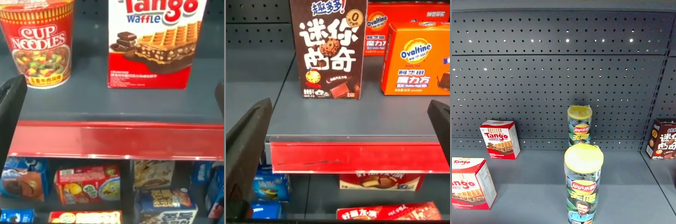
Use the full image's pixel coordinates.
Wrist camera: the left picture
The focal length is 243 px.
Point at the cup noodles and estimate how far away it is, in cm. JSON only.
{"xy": [32, 33], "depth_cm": 25.2}
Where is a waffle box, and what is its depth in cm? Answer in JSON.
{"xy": [159, 25], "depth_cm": 25.1}
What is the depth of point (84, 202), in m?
0.63
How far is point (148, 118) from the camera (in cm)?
26.2
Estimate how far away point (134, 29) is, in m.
0.26
